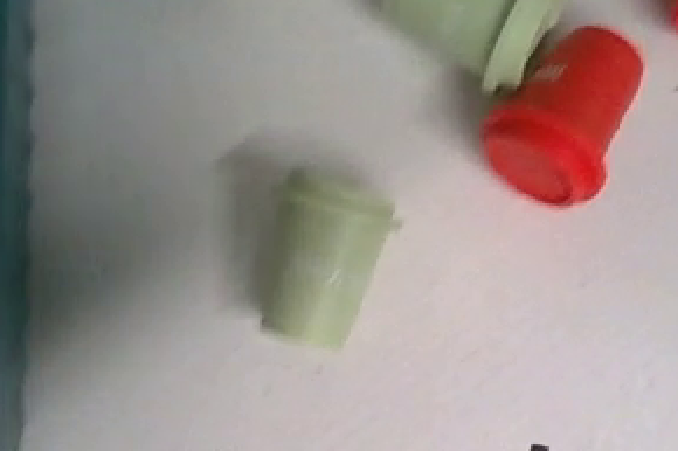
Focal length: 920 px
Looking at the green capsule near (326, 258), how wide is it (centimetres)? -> 2.6
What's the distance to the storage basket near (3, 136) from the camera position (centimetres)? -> 20.5
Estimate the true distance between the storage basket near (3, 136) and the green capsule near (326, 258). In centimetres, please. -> 8.2
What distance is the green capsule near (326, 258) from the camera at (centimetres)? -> 23.5
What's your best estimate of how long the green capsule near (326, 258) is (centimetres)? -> 4.3
